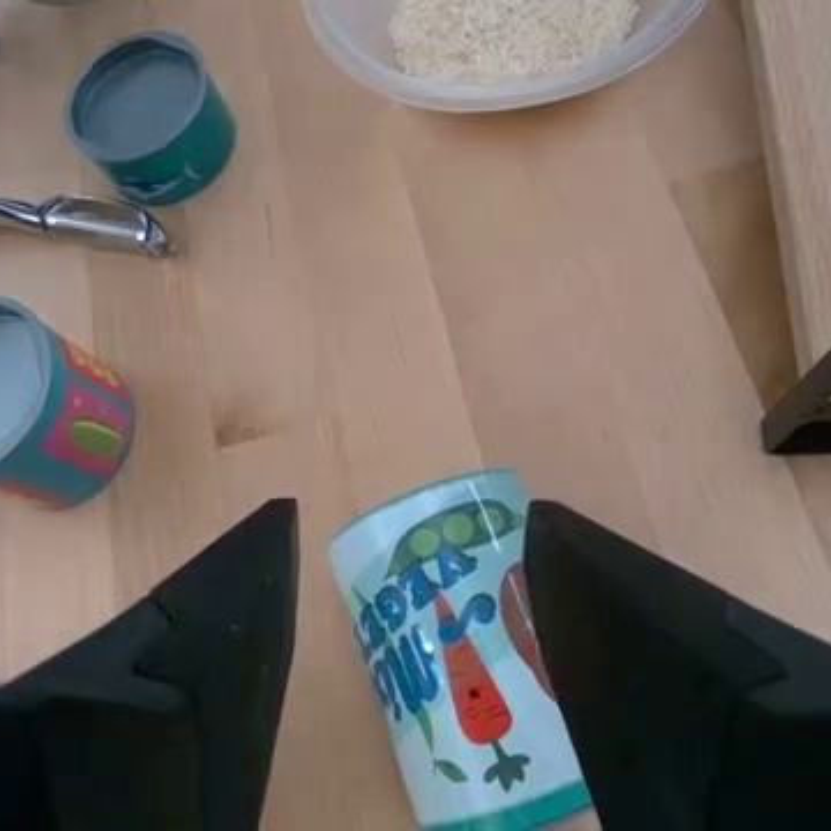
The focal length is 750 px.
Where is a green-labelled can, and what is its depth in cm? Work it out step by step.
Position in the image: (148, 116)
Opposite edges: (100, 59), (213, 178)
Size in the image = sqrt((213 - 100)^2 + (178 - 59)^2) = 164 px
Real size: about 7.0 cm
Depth = focal length * real size / size in the image = 750 * 7.0 / 164 = 32.0 cm
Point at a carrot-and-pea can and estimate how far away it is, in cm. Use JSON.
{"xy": [425, 557], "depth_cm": 19.3}
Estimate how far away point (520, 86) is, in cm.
26.1
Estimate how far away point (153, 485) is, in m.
0.28
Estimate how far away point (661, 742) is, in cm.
7.0
